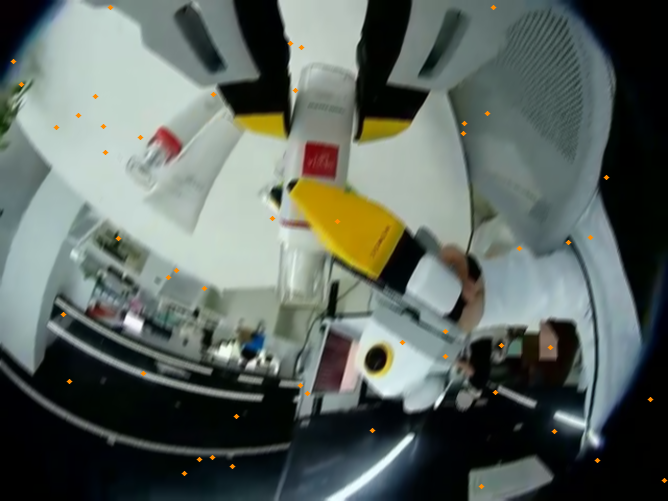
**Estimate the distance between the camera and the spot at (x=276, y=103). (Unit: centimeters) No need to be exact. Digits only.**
7

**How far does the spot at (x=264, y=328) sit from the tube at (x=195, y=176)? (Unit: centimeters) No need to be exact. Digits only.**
298

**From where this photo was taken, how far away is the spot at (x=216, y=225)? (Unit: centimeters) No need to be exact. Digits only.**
54

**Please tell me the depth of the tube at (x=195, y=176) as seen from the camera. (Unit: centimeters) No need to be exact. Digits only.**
19

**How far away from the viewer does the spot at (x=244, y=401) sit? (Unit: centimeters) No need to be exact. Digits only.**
410

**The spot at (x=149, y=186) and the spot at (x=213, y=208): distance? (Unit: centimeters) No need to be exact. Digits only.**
32

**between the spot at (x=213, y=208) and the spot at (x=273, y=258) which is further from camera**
spot at (x=273, y=258)

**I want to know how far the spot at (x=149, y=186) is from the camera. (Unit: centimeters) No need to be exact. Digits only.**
16

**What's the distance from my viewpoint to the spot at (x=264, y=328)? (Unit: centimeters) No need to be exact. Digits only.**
280

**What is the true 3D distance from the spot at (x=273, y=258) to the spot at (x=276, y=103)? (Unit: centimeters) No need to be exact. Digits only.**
59

